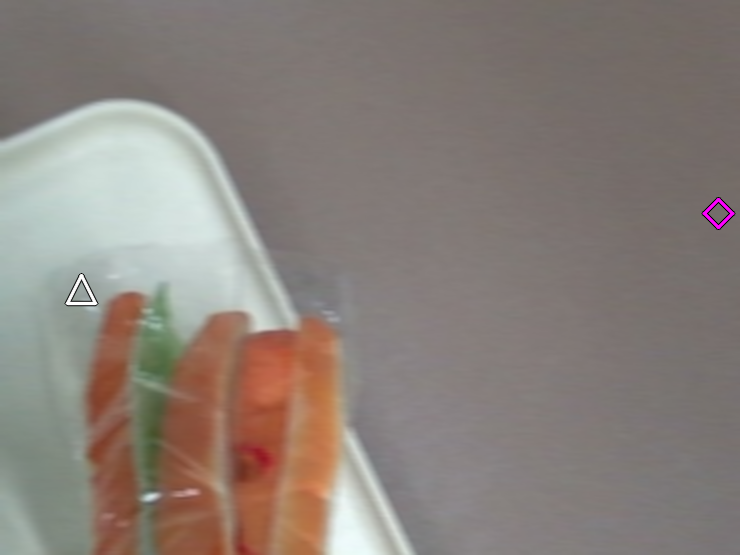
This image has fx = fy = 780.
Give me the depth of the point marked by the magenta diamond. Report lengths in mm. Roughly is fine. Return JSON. {"estimate_mm": 325}
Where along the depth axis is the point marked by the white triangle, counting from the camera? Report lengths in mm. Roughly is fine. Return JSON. {"estimate_mm": 243}
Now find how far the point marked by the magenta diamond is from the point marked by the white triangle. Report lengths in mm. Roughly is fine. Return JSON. {"estimate_mm": 245}
